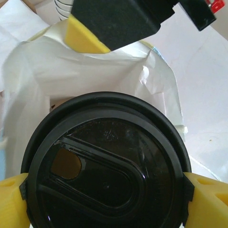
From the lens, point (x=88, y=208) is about 83 mm away.
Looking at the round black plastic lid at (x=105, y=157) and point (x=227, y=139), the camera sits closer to the round black plastic lid at (x=105, y=157).
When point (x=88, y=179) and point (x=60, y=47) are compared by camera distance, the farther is point (x=60, y=47).
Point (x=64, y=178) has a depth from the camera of 86 mm.
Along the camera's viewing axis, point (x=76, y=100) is 94 mm out.
